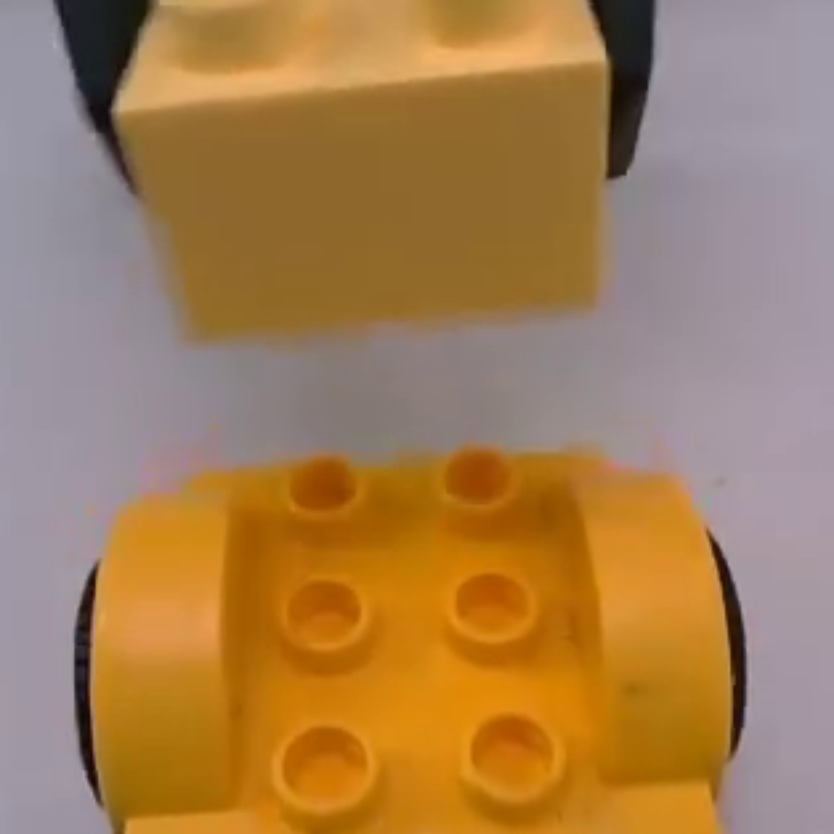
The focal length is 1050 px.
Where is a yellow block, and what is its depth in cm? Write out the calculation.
Position in the image: (362, 102)
Edge pixels: (115, 113), (603, 98)
Size in the image = sqrt((603 - 115)**2 + (113 - 98)**2) = 488 px
Actual size ~ 3.1 cm
Depth = focal length * actual size / size in the image = 1050 * 3.1 / 488 = 6.7 cm
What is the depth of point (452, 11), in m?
0.068
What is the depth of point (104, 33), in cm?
7.8
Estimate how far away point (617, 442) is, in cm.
14.8
